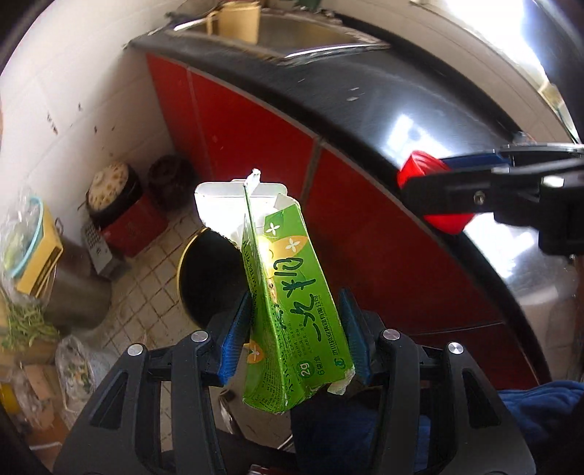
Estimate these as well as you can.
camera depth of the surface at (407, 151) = 8 inches
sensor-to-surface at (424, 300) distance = 13 inches
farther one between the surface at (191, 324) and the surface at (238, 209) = The surface at (191, 324)
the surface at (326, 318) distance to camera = 4 inches
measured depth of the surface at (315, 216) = 17 inches
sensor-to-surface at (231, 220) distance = 5 inches
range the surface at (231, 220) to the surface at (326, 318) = 3 inches
